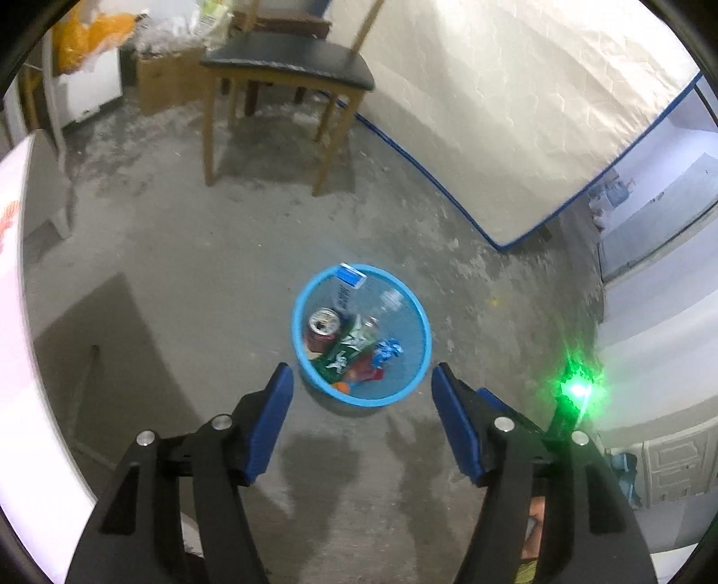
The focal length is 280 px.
Tell me which of the spot at pixel (241, 302) and the spot at pixel (451, 313) sits nearer to the lens.
Answer:
Between the spot at pixel (451, 313) and the spot at pixel (241, 302), the nearer to the camera turns out to be the spot at pixel (241, 302).
Tell me the distance between the spot at pixel (241, 302) and the spot at pixel (157, 122).
Answer:
The actual distance between the spot at pixel (241, 302) and the spot at pixel (157, 122) is close to 0.878 m.
Looking at this photo, what's the depth of the spot at pixel (560, 341)?
Answer:
In this image, the depth of the spot at pixel (560, 341) is roughly 1.061 m.
Give me the range from the camera to the spot at pixel (195, 288).
Answer:
Looking through the camera, the spot at pixel (195, 288) is about 0.564 m away.
Guess how far the spot at pixel (270, 72) is from the lens.
Answer:
From where the picture was taken, the spot at pixel (270, 72) is about 0.404 m away.
How far does the spot at pixel (270, 72) sit from the spot at pixel (195, 288)?
Answer:
The distance of the spot at pixel (195, 288) from the spot at pixel (270, 72) is about 0.514 m.
Find the distance between the spot at pixel (402, 117) and the spot at pixel (560, 341).
Answer:
As the crow flies, the spot at pixel (402, 117) to the spot at pixel (560, 341) is 1.246 m.
Depth to the spot at pixel (402, 117), please.
Answer:
Relative to the camera, the spot at pixel (402, 117) sits at a depth of 0.960 m.
